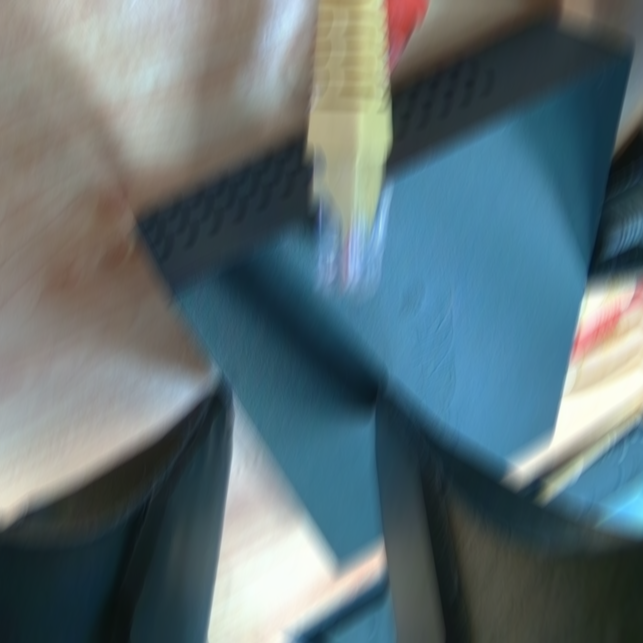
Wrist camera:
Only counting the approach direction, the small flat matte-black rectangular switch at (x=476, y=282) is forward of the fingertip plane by 0.014 m.
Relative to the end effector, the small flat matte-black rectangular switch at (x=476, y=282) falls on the right.
